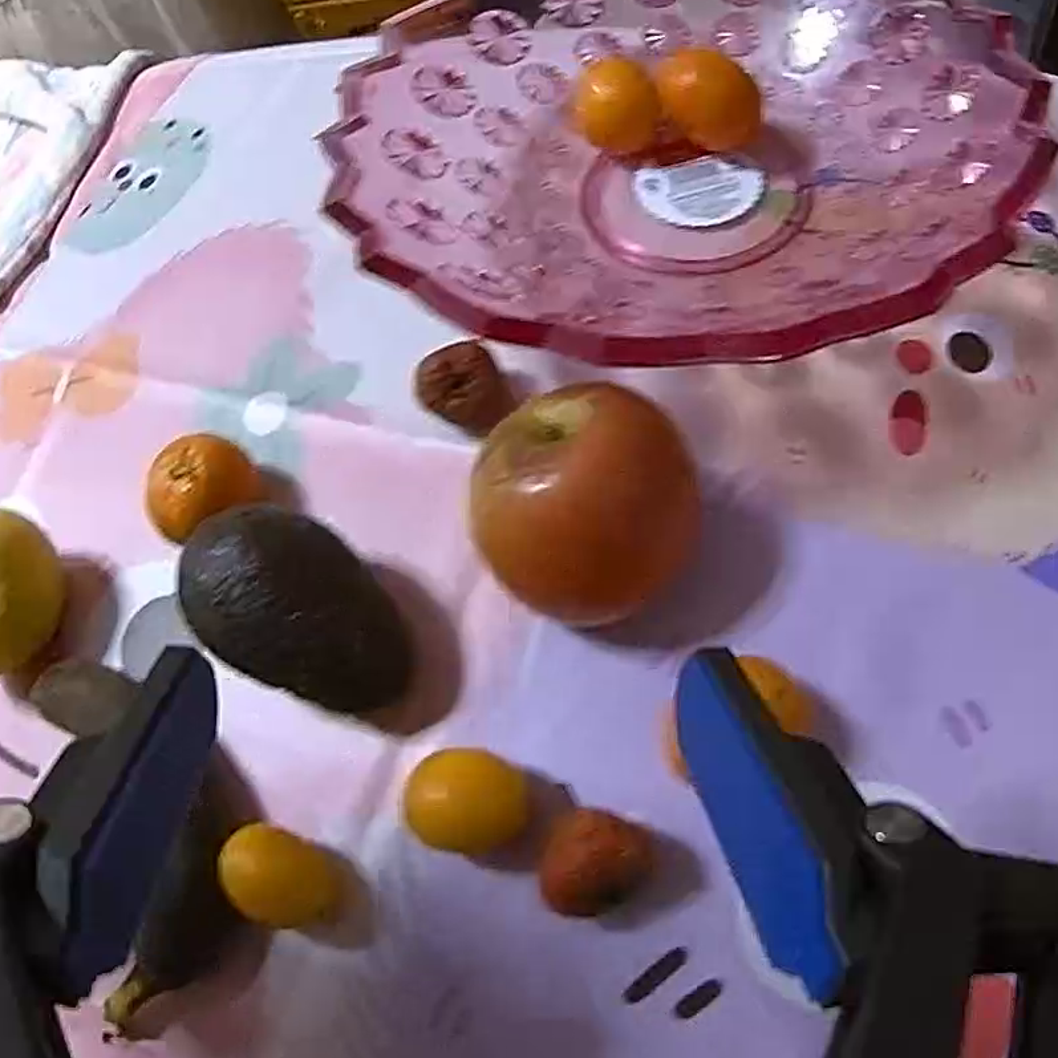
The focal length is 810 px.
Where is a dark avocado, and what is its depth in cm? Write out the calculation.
Location: (268, 588)
Edge pixels: (180, 556), (413, 653)
Apparent size = √((413 − 180)² + (653 − 556)²) = 252 px
True size ≈ 7.6 cm
Depth = focal length × true size ÷ apparent size = 810 × 7.6 ÷ 252 = 24.4 cm
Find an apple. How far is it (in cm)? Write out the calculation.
Location: (586, 493)
Edge pixels: (525, 402), (646, 602)
Apparent size = √((646 − 525)² + (602 − 402)²) = 234 px
True size ≈ 6.4 cm
Depth = focal length × true size ÷ apparent size = 810 × 6.4 ÷ 234 = 22.2 cm
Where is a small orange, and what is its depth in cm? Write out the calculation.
Location: (202, 474)
Edge pixels: (146, 508), (244, 453)
Apparent size = √((244 − 146)² + (508 − 453)²) = 112 px
True size ≈ 4.1 cm
Depth = focal length × true size ÷ apparent size = 810 × 4.1 ÷ 112 = 29.7 cm
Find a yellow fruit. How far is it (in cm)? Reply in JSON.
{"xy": [467, 805], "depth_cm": 19.9}
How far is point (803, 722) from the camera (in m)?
0.19
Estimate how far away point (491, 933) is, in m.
0.20
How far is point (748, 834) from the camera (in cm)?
8.5
